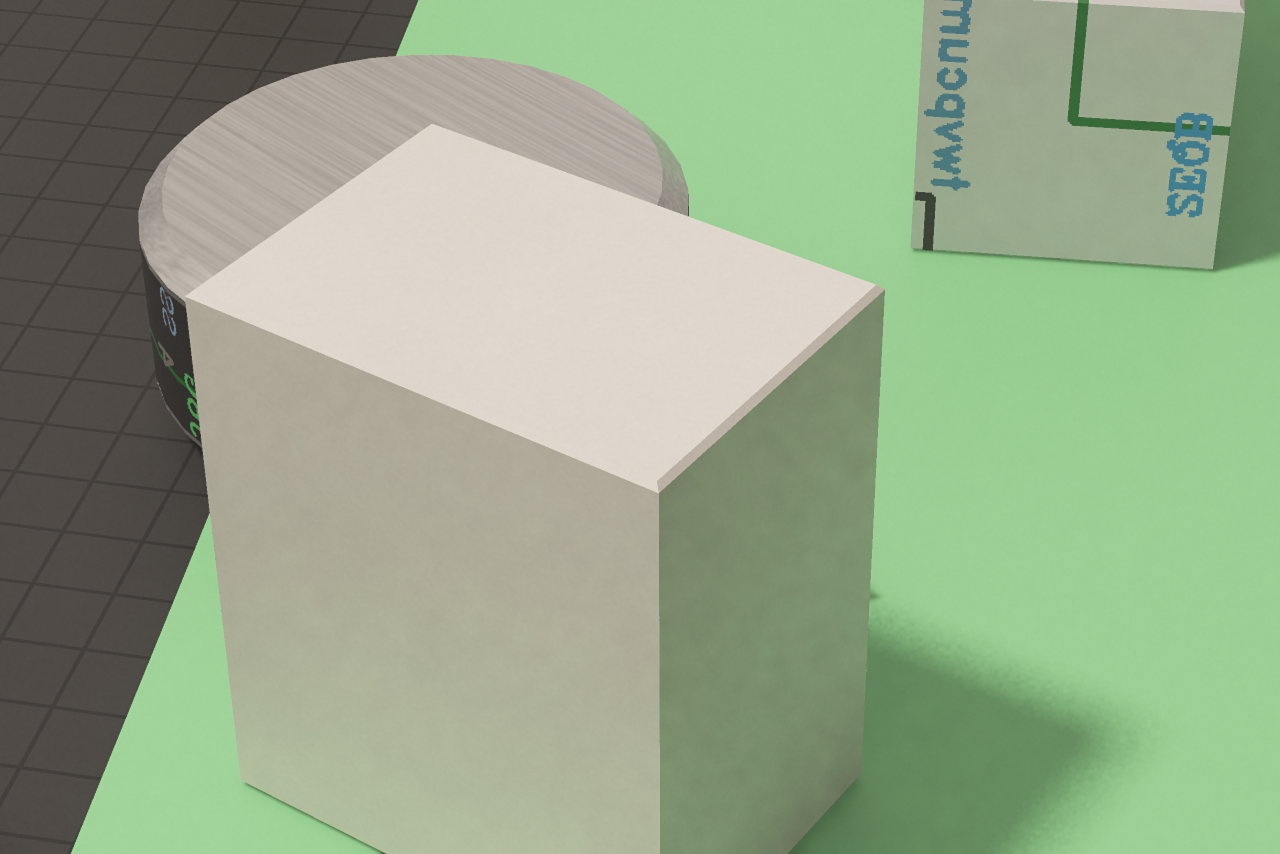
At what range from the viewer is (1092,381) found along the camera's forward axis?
0.485 meters

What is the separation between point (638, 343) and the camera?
354 mm

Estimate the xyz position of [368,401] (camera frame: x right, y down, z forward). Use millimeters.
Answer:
(-32, -3, 354)

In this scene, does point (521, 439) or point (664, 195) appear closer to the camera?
point (521, 439)

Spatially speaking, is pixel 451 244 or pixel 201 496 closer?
pixel 451 244

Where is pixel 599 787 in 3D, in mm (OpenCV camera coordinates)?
(-5, 43, 366)

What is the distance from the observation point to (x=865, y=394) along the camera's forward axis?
0.370 meters

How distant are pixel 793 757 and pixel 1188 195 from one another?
0.155 metres

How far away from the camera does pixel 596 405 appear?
345 mm

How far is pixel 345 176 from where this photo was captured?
0.470 meters

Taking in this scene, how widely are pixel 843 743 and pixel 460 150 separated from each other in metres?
0.093

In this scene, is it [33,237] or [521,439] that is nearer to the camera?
[521,439]

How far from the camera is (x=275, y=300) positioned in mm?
362

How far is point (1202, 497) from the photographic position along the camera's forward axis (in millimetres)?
461

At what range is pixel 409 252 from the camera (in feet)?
1.214

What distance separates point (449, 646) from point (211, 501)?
0.124 ft

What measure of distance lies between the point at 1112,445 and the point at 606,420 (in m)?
0.150

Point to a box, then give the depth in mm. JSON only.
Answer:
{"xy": [539, 514], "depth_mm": 346}
